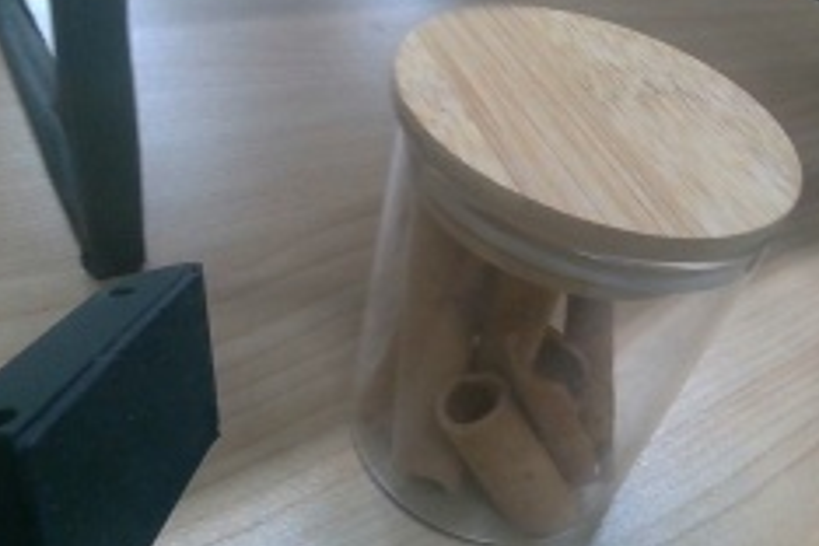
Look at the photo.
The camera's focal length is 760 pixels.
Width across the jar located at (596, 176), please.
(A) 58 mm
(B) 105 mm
A

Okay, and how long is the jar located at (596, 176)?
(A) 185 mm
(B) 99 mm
B

